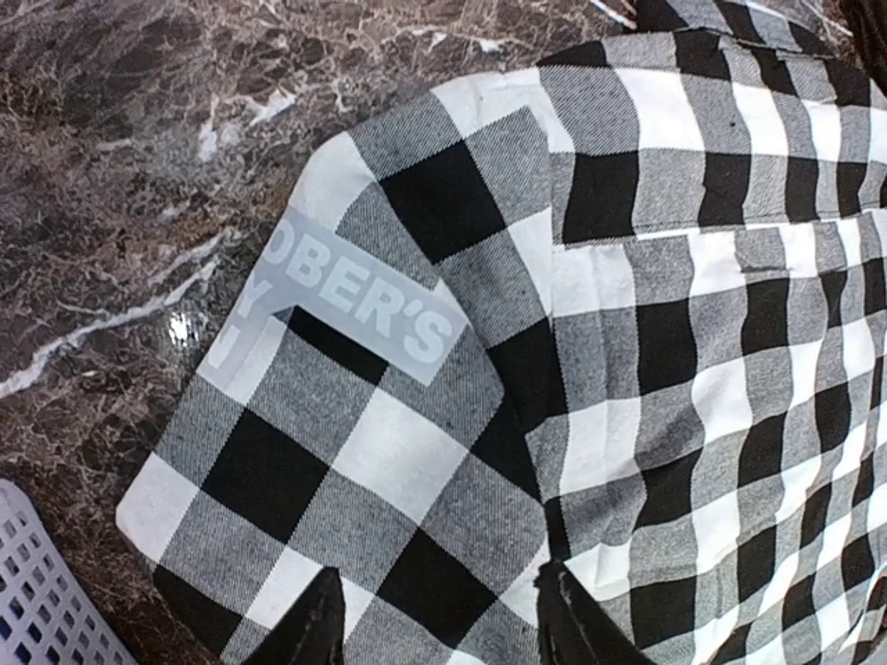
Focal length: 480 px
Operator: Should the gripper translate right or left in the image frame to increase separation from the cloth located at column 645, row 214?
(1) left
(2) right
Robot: 1
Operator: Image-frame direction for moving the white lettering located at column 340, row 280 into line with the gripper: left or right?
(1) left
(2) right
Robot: 2
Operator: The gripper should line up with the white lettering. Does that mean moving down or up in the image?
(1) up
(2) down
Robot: 1
